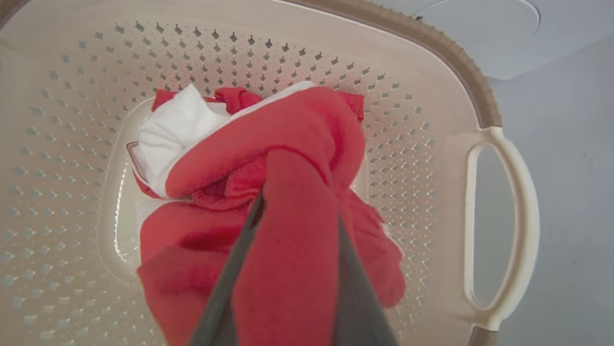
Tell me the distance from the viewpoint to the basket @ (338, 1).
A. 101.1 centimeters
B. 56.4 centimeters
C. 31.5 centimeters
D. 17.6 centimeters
D. 17.6 centimeters
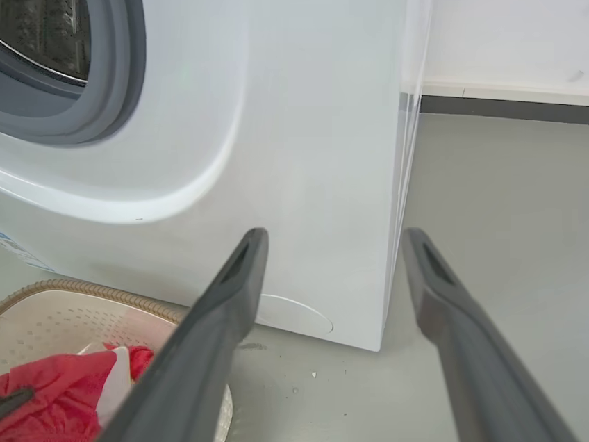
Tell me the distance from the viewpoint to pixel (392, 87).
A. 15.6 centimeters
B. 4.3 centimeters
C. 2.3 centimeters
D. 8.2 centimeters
A. 15.6 centimeters
